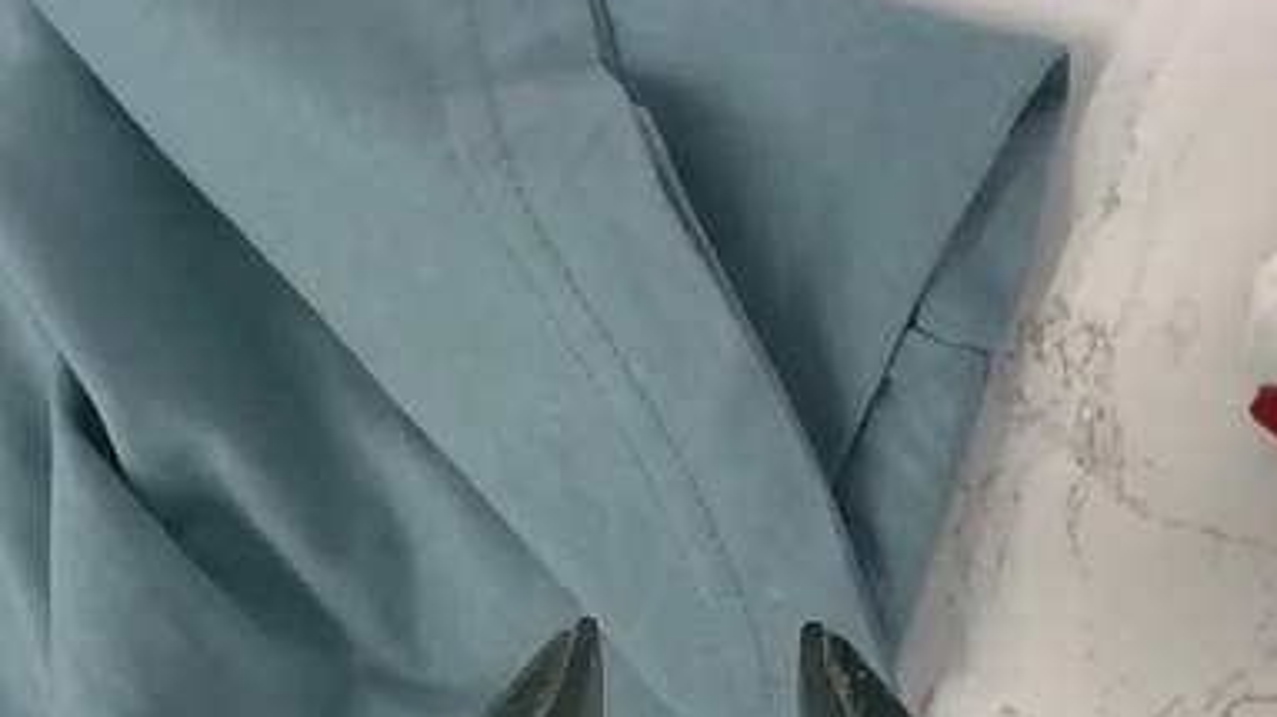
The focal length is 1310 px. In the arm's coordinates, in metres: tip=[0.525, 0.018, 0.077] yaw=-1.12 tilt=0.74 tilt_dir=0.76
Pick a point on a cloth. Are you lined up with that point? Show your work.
Cloth: pixel (248, 278)
Spot straight below the gripper: (786, 569)
Offset right in the picture ≈ -0.089 m
Offset up in the picture ≈ 0.044 m
Picture right, in the arm's axes = (cos(yaw), sin(yaw)) = (cos(-1.12), sin(-1.12)) = (0.436, -0.900)
Picture up, in the arm's axes = (-sin(yaw), cos(yaw)) = (0.900, 0.436)
Move = offset right × picture right + offset up × picture up = -0.089 × (0.436, -0.900) + 0.044 × (0.900, 0.436) = (0.001, 0.099) m
Goal = tip + move = (0.525, 0.018) + (0.001, 0.099) = (0.526, 0.117) m
Length of the move = √(0.001² + 0.099²) = 0.099 m
Lined up (within 0.02 m)? 0.099 ≥ 0.02, so no
